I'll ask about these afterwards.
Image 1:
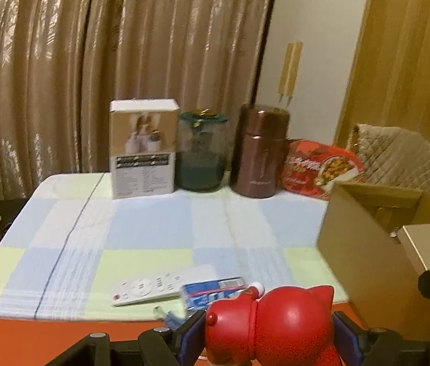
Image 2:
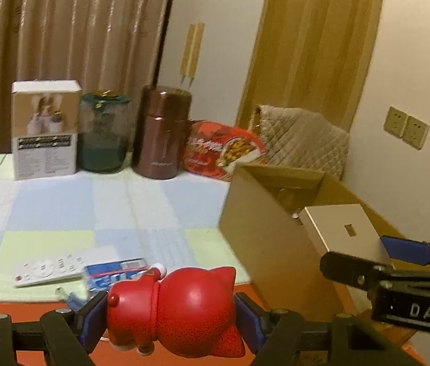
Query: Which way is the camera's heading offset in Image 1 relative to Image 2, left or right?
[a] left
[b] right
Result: a
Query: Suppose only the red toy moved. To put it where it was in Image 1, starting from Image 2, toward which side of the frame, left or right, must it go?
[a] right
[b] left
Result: a
